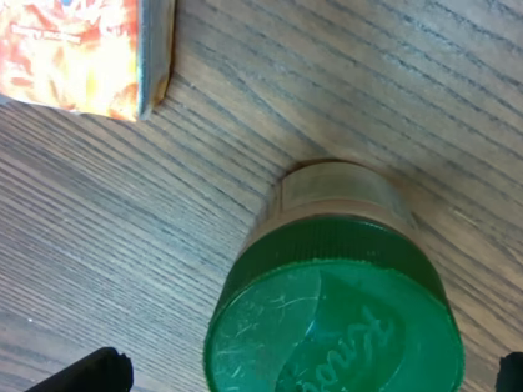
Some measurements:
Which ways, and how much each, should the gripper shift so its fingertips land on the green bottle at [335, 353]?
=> In the end effector's own frame, reaching the green bottle takes a move of 0.1 inches right, 0.0 inches up and 0.2 inches forward.
